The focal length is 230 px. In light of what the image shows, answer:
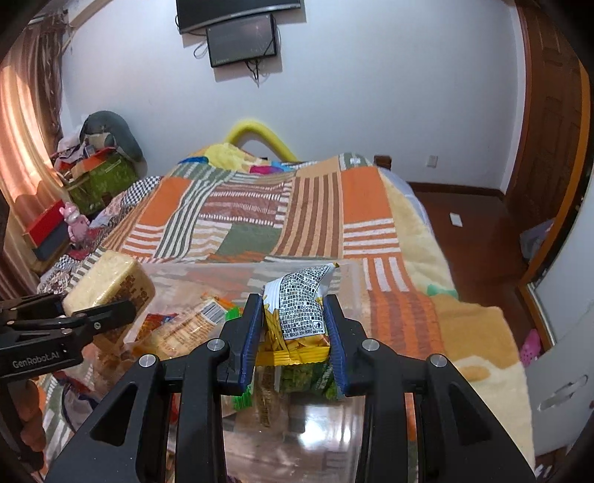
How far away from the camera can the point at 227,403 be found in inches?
4.04

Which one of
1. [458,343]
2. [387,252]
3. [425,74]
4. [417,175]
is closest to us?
[458,343]

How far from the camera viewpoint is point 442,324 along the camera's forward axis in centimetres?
17.1

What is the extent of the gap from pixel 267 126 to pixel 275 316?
1421 mm

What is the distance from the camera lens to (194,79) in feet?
3.471

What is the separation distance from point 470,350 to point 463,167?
5.892 feet

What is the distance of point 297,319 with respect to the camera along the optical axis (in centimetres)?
10.9

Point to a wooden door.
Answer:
(549, 123)

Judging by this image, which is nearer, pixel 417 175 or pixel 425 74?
pixel 425 74

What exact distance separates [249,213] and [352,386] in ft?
1.498

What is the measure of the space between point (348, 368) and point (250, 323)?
0.044 metres

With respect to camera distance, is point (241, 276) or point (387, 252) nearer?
point (241, 276)

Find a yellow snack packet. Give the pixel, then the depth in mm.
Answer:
(300, 316), 110 mm

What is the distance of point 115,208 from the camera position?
88.7 cm

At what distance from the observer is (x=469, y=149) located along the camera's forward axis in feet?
3.956

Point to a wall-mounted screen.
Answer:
(241, 41)

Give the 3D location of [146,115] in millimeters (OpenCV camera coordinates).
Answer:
(-1020, -929, 1188)

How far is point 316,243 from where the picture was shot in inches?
16.38

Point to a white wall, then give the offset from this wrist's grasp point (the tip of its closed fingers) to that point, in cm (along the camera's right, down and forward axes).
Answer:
(371,93), offset (48.6, -95.7, 96.4)

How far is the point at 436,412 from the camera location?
4.4cm

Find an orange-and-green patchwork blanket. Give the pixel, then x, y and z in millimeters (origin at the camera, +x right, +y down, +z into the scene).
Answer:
[297,208], at (15, -84, 502)

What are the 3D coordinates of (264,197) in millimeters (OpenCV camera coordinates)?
(-59, -112, 511)
